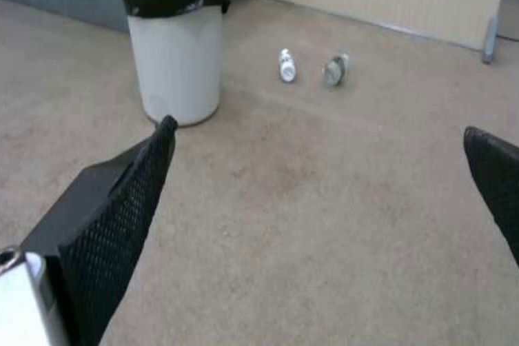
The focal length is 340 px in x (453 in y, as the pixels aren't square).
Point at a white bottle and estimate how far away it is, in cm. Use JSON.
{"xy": [288, 70], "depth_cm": 107.7}
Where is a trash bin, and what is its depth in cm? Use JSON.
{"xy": [176, 5], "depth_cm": 71.4}
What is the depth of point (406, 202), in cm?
70.4
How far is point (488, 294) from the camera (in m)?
0.55
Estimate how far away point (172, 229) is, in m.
0.60
